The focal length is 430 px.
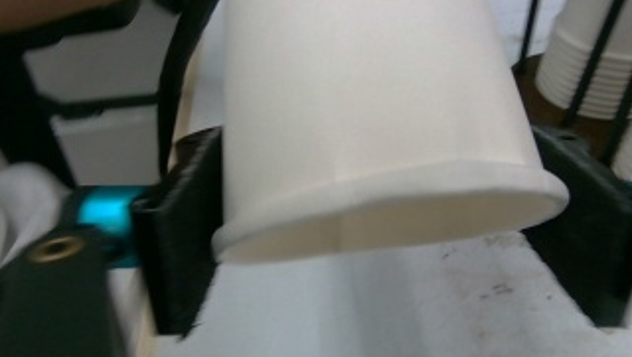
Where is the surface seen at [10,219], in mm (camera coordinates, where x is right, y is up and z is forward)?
(-202, -28, 295)

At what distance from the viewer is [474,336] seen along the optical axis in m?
0.18

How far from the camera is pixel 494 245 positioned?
216mm

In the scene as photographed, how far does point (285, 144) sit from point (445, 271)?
0.517 feet

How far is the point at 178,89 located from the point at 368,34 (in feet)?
0.99

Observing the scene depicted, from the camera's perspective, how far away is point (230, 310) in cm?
20.6

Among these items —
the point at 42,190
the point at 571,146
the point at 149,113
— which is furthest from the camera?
the point at 149,113

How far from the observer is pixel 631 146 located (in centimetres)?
20.8

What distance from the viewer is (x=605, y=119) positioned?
0.838 ft

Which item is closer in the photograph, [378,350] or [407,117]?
[407,117]

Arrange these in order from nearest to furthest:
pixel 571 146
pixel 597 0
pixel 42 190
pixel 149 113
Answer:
pixel 571 146
pixel 597 0
pixel 42 190
pixel 149 113

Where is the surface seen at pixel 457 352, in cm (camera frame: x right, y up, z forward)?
(6.0, -7.4, 18.0)

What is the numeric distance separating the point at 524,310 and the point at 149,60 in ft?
5.93

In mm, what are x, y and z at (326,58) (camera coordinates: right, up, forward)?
(2, 22, 77)

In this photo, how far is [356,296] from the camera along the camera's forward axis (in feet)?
0.67

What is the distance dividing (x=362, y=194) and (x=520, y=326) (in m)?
0.15

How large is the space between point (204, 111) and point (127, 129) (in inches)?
48.30

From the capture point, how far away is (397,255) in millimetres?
218

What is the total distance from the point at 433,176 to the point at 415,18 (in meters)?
0.03

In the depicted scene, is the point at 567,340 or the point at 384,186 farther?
the point at 567,340

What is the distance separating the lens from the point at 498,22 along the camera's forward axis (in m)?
0.39

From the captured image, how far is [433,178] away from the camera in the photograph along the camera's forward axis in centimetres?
6.9

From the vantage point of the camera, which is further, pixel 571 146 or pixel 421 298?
pixel 421 298
